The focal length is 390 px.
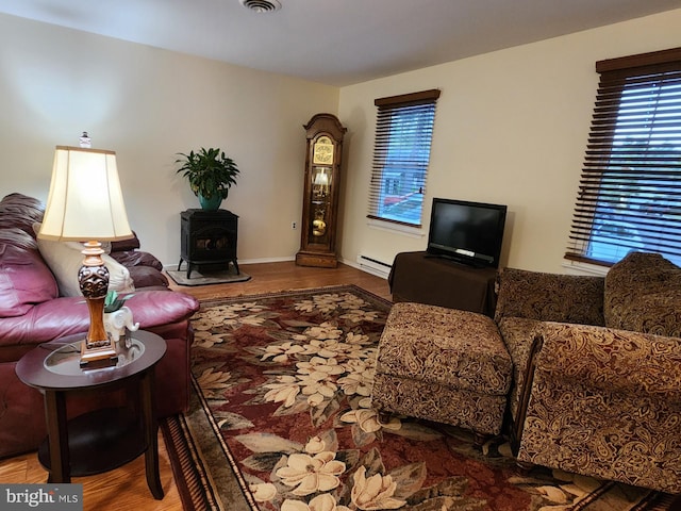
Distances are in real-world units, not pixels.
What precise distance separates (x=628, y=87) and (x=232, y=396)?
3.22m

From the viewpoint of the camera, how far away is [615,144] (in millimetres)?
2701

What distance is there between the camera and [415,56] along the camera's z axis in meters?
3.76

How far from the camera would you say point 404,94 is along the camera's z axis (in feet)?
14.2

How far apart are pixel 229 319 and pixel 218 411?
1.24 m

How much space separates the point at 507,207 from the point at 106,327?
2999mm

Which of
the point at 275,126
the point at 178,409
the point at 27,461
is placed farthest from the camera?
the point at 275,126

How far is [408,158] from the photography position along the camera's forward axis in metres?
4.39

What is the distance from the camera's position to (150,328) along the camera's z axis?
168 centimetres

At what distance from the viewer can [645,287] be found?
187 cm

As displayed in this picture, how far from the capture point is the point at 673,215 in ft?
8.09

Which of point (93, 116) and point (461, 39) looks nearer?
point (461, 39)

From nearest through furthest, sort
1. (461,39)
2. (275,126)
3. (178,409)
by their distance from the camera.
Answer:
(178,409) < (461,39) < (275,126)

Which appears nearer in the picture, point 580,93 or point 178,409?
point 178,409

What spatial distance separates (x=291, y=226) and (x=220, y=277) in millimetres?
1367

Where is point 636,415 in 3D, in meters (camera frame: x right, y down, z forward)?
(1.11, 0.60, 1.45)

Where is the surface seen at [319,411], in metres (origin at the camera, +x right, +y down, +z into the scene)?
(-0.11, 0.82, 2.03)

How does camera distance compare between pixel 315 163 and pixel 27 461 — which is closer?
pixel 27 461

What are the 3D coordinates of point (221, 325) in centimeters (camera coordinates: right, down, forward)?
(-93, 54, 302)

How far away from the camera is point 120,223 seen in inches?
55.1

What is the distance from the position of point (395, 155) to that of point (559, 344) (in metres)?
3.50

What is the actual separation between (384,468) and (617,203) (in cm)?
241

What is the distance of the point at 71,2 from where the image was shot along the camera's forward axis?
3.01 m
